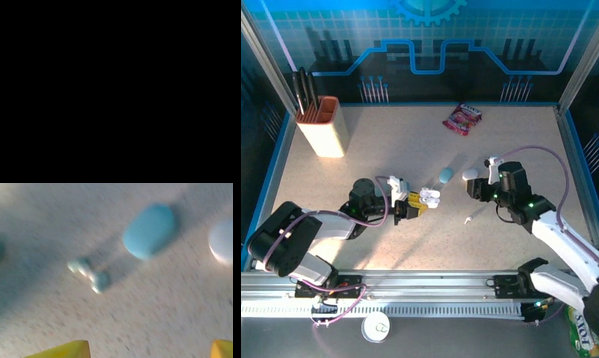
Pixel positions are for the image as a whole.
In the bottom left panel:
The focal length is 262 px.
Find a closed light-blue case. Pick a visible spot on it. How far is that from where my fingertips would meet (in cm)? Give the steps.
Where the fingertips would meet: pixel (149, 353), depth ≈ 9.3 cm
Closed light-blue case: pixel (149, 230), depth ≈ 25.8 cm
Ahead = object depth − fingertip depth = 25.8 − 9.3 = 16.5 cm
Right of the fingertips ≈ 0.3 cm
Down from the fingertips ≈ -6.0 cm
Distance = √(ahead² + right² + down²) = √(16.5² + 0.3² + (-6.0)²) = 17.6 cm
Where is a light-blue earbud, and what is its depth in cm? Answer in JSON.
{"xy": [88, 274], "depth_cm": 29.1}
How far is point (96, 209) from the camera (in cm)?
32.7
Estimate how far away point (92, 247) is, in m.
0.307
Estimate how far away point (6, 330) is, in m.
0.305
